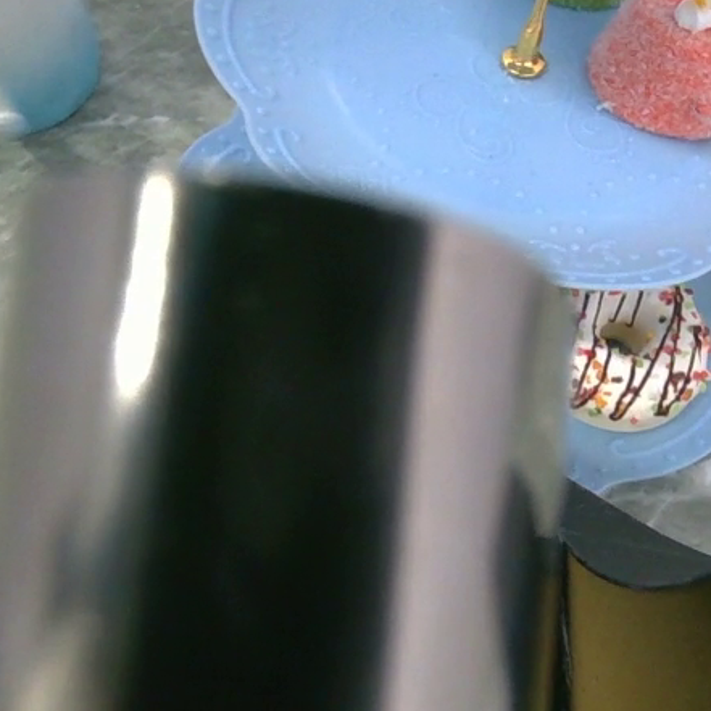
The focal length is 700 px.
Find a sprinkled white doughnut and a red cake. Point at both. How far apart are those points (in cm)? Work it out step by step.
Sprinkled white doughnut: pixel (640, 357), depth ≈ 26.3 cm
Red cake: pixel (679, 63), depth ≈ 20.7 cm
Difference across the image ≈ 8.8 cm
Depth difference = 26.3 - 20.7 = 5.6 cm
Total distance = sqrt(difference across the image^2 + depth difference^2) = sqrt(8.8^2 + 5.6^2) = 10.4 cm
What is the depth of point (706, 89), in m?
0.21
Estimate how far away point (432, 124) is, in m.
0.21
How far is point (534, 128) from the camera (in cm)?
21.6
